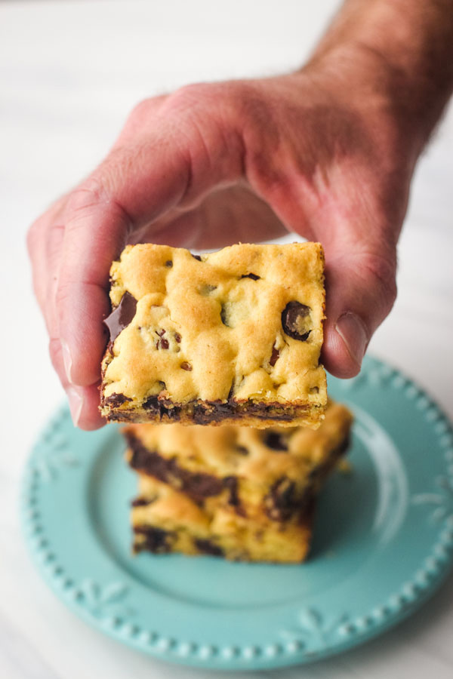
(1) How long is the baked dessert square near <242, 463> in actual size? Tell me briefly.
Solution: The longest measurement of the baked dessert square near <242, 463> is around 0.068 metres.
